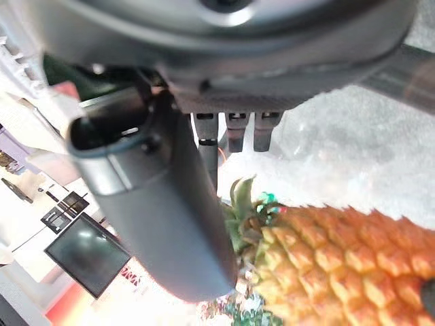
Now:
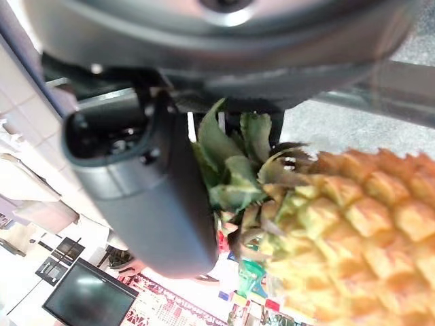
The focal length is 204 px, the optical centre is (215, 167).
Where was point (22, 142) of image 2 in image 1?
[40, 90]
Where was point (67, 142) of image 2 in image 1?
on the gripper
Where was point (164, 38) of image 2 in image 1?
on the gripper
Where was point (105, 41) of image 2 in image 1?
on the gripper
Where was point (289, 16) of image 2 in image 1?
on the gripper
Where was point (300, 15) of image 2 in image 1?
on the gripper
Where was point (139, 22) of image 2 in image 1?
on the gripper
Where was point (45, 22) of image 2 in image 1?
on the gripper
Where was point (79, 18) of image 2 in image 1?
on the gripper
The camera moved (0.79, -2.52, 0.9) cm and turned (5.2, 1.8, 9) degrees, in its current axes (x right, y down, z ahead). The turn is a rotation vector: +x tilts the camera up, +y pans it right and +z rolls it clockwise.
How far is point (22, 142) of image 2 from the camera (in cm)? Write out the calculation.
In image 1: (40, 90)
Lens distortion: small
Without the rotation = (40, 90) rotated by (-5.2, -1.8, -9) degrees = (24, 137)
Shift in y = 137 − 142 = -5 px, too small to triangulate
Depth by eye ≈ 108.4 cm
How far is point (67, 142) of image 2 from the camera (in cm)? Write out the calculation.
In image 1: it moves with the camera, so can't triangulate
Depth by eye ≈ 5.3 cm
